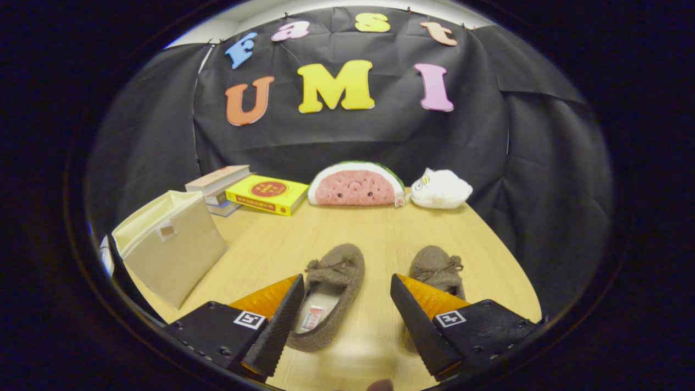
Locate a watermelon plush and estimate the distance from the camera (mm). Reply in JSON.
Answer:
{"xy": [356, 185], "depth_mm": 539}

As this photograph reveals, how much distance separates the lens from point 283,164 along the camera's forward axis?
86.4 centimetres

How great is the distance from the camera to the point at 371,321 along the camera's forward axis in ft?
0.667

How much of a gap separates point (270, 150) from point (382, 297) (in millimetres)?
882

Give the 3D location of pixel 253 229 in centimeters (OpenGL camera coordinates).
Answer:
(-27.9, -11.3, -46.3)

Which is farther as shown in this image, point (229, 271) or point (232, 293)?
point (229, 271)

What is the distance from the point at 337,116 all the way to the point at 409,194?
513mm

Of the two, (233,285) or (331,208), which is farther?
(331,208)

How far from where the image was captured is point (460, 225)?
0.430m

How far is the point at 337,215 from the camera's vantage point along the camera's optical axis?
543 millimetres

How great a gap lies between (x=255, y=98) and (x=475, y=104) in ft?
3.771

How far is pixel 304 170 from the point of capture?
2.846ft

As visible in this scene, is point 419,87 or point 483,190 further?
point 483,190

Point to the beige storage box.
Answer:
(172,244)

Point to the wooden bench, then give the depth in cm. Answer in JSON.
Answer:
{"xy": [379, 228], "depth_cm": 46.3}

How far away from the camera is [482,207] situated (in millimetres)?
788

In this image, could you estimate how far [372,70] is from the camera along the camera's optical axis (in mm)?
619

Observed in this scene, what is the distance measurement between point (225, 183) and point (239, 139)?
0.402 m

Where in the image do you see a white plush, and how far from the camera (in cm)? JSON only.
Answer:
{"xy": [440, 189], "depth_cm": 47.7}

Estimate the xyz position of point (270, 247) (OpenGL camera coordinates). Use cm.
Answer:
(-19.1, -14.7, -39.1)

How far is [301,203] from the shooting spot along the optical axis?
0.624 metres

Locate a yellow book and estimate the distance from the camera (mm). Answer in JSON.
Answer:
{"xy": [268, 193], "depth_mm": 580}
